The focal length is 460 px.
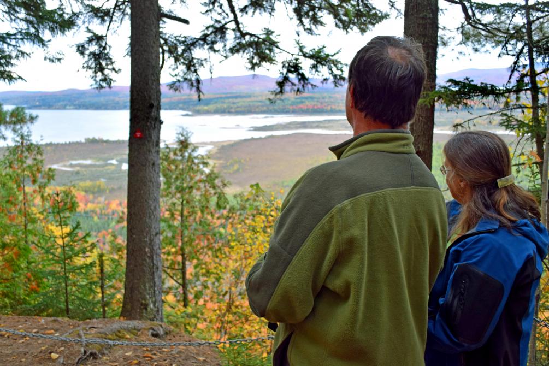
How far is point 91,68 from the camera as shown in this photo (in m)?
7.04

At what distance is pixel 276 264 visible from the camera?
1252 millimetres

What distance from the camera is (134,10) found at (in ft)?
17.9

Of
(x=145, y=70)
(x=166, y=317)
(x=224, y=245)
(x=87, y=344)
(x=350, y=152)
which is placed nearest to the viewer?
(x=350, y=152)

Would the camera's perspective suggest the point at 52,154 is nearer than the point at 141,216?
No

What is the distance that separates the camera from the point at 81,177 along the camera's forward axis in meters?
20.5

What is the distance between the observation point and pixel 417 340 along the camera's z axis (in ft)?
4.41

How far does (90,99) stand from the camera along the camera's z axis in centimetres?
2158

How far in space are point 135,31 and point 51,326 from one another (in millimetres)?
3358

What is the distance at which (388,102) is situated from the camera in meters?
1.32

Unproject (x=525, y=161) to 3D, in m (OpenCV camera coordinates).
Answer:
(2.66, -0.23, 4.92)

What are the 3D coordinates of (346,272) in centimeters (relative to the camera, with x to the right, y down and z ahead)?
(19, 24, 122)

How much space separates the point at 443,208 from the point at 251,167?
21543 millimetres

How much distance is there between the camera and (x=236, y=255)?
8.59 meters

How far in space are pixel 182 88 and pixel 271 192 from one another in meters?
2.72

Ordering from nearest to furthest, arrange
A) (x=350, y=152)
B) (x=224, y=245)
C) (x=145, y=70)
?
(x=350, y=152) → (x=145, y=70) → (x=224, y=245)

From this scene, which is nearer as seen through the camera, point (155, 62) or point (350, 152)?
point (350, 152)

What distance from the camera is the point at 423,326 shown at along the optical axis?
139cm

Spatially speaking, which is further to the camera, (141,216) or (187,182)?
(187,182)

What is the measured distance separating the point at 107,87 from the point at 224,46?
209cm

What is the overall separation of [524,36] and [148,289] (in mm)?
5020

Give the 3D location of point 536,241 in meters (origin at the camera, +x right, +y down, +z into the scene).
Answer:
(0.92, 0.20, 1.63)

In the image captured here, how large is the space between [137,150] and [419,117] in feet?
10.4
